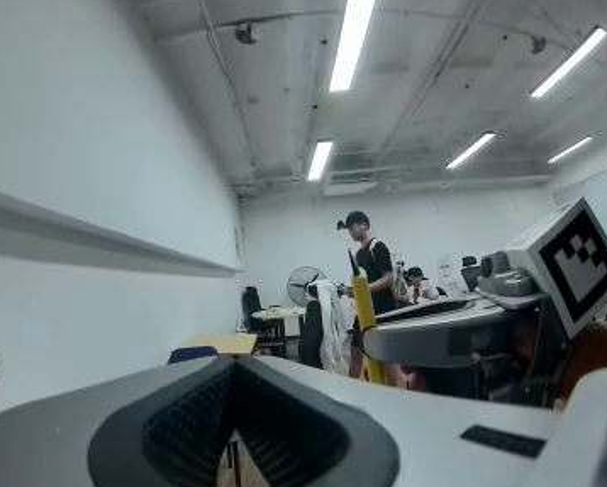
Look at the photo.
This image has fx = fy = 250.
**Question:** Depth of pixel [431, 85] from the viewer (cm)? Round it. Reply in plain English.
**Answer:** Pixel [431, 85] lies at roughly 291cm from the camera.

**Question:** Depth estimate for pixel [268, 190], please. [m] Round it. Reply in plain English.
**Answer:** Relative to the camera, pixel [268, 190] sits at a depth of 5.05m.

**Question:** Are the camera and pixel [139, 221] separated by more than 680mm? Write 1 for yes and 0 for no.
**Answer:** 1

